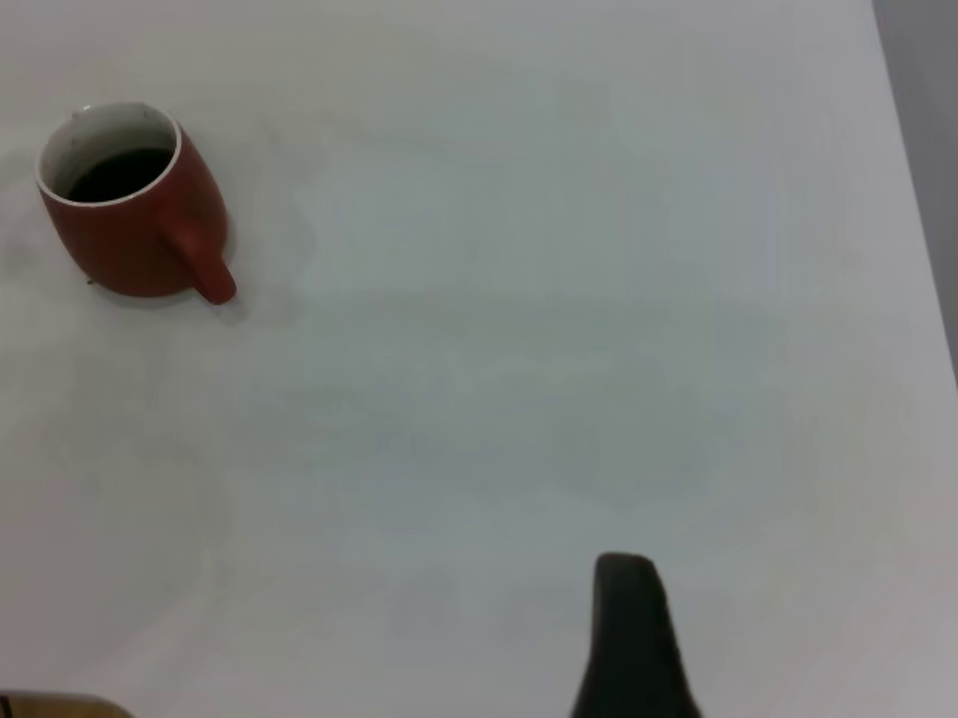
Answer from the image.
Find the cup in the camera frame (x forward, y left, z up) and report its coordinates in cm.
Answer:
48.5, 16.9, 6.7
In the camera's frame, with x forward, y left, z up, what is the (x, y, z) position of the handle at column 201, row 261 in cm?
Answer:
49.4, 14.5, 5.7
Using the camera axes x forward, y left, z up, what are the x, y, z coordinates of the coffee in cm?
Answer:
49.1, 18.7, 10.2
